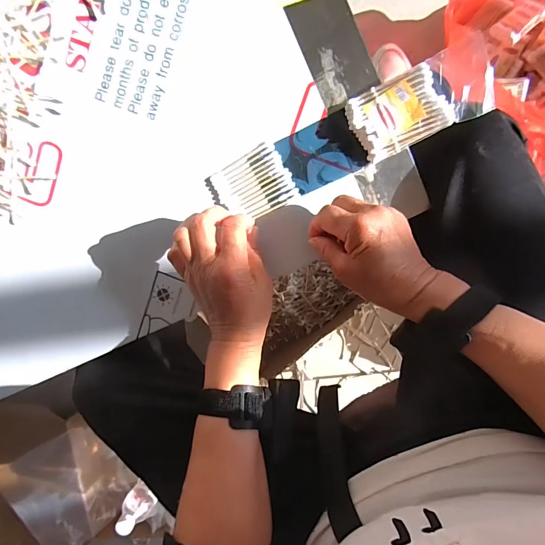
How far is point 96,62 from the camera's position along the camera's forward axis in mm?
366

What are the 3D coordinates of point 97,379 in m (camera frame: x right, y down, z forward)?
(-0.196, 0.120, 0.401)

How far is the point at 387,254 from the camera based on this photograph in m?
0.29

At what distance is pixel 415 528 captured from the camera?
0.595 ft

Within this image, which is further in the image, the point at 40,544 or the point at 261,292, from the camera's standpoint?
the point at 40,544

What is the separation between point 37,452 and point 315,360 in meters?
0.71

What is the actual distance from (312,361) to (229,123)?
62.6cm

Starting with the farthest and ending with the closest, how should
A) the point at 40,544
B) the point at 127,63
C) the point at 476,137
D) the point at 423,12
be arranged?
the point at 40,544 > the point at 423,12 > the point at 127,63 > the point at 476,137

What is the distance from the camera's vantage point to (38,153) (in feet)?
1.26

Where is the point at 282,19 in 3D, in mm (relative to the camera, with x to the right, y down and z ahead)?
(10, -244, 345)

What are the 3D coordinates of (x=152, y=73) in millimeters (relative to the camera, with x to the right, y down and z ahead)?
(-122, -202, 364)

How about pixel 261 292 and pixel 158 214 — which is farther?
pixel 158 214

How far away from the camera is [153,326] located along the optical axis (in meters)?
0.40

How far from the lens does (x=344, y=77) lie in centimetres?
34.5

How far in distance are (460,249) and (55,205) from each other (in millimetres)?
419

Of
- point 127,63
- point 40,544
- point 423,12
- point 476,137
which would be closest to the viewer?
point 476,137

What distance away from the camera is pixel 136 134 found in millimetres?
370

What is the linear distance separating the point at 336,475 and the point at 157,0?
478 mm

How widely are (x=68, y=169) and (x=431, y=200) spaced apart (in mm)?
380

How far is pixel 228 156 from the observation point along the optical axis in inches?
14.41

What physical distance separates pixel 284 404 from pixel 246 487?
8.2cm

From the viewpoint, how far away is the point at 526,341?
9.89 inches

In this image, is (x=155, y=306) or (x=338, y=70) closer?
(x=338, y=70)
